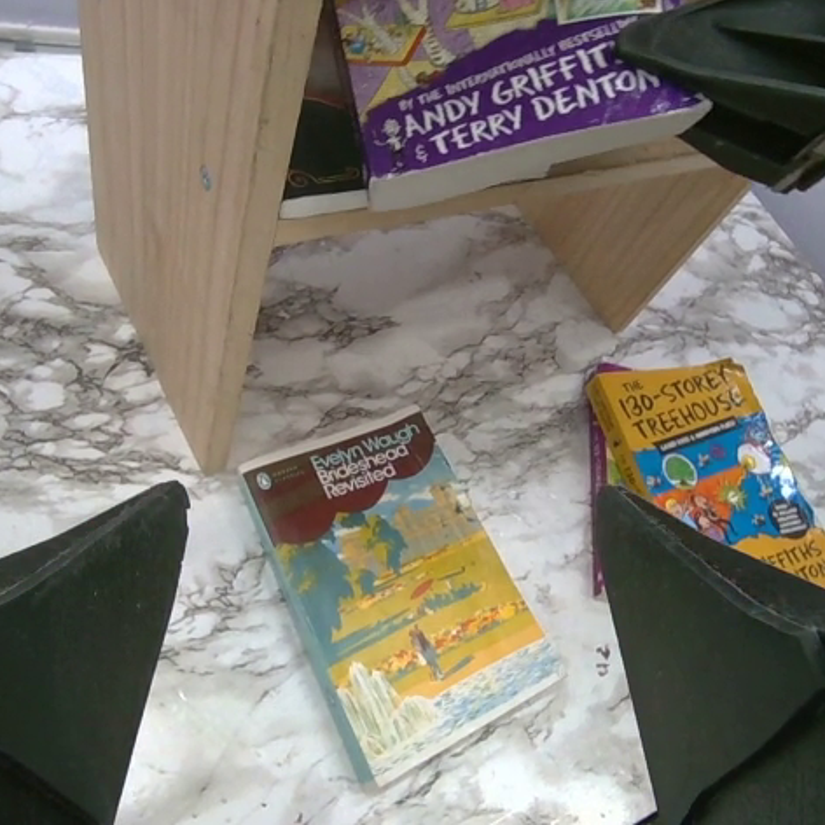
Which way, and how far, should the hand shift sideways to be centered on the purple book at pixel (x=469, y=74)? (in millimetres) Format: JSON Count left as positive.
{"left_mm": -25}

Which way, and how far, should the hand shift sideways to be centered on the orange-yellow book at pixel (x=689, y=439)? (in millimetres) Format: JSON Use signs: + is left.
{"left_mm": -210}

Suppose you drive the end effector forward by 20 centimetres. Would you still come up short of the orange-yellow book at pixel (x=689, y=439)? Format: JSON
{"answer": true}

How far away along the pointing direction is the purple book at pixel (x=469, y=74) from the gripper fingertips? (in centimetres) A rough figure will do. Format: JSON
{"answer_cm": 18}

